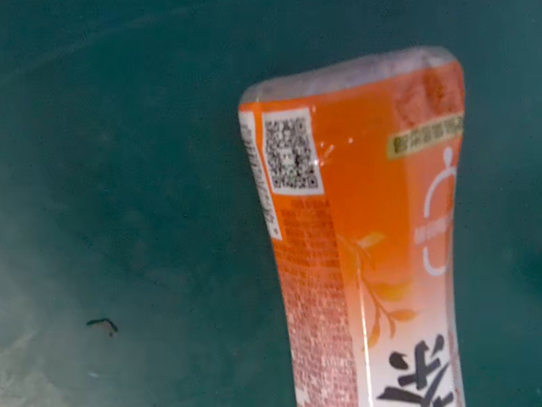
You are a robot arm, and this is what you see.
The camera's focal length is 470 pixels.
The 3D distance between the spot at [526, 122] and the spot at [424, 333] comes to 0.111 m.
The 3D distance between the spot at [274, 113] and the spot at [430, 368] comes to 0.079 m.
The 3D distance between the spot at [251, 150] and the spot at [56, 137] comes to 0.056 m.
